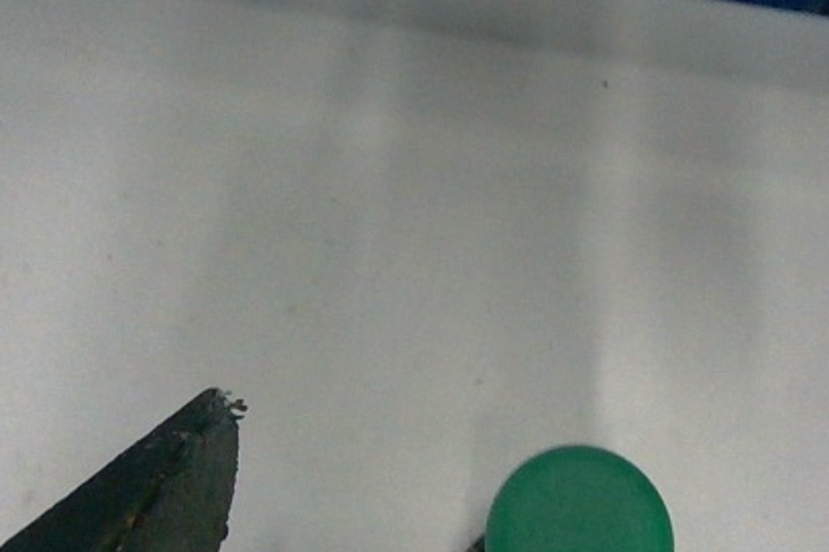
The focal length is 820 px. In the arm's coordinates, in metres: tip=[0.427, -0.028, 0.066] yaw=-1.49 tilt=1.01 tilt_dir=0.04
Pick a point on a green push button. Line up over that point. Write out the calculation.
Green push button: pixel (579, 542)
Spot straight below the gripper: (521, 503)
Offset right in the image: about 0.012 m
Offset up in the image: about -0.007 m
Image right, in the arm's axes = (cos(yaw), sin(yaw)) = (cos(-1.49), sin(-1.49)) = (0.081, -0.997)
Image up, in the arm's axes = (-sin(yaw), cos(yaw)) = (0.997, 0.081)
Move = offset right * image right + offset up * image up = 0.012 * (0.081, -0.997) + (-0.007) * (0.997, 0.081) = (-0.006, -0.013) m
Goal = tip + move = (0.427, -0.028) + (-0.006, -0.013) = (0.421, -0.041) m
Length of the move = sqrt((-0.006)^2 + (-0.013)^2) = 0.014 m
Lined up before the move (within 0.02 m)? 0.014 < 0.02, so yes
